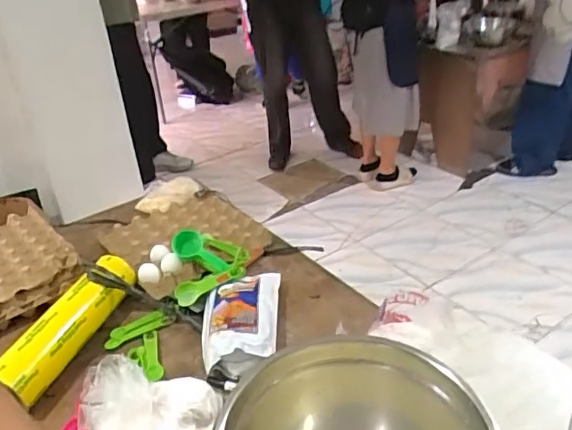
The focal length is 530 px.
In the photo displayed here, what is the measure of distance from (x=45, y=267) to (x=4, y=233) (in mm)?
173

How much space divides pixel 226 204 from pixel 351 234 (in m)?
1.125

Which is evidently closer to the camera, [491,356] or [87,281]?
[491,356]

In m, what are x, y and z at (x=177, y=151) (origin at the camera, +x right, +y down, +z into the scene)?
(-0.574, -0.338, 2.826)

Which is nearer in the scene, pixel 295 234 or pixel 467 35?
pixel 295 234

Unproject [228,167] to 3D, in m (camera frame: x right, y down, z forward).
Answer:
(-0.310, -0.255, 2.858)

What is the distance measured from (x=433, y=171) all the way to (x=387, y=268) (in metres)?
0.859

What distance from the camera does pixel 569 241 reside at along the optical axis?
2121mm

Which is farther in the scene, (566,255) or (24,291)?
(566,255)

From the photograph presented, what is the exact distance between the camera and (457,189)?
260.8 cm

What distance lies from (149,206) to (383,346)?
2.735 feet

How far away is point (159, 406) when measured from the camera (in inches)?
28.93

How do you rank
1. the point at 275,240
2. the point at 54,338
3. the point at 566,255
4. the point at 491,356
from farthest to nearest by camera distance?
the point at 566,255 > the point at 275,240 > the point at 54,338 > the point at 491,356

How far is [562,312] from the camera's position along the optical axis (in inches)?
71.75

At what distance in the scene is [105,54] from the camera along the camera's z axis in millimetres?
1661

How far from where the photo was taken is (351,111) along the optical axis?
2790 mm

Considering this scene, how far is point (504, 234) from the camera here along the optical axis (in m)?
2.222

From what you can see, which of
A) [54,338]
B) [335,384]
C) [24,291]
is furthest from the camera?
[24,291]

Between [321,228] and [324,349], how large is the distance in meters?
1.712

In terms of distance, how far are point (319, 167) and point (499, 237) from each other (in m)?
0.954

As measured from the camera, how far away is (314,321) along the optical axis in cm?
98.8

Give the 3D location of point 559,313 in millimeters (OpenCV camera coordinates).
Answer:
(927, 332, 1814)

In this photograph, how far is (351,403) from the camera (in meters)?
0.577
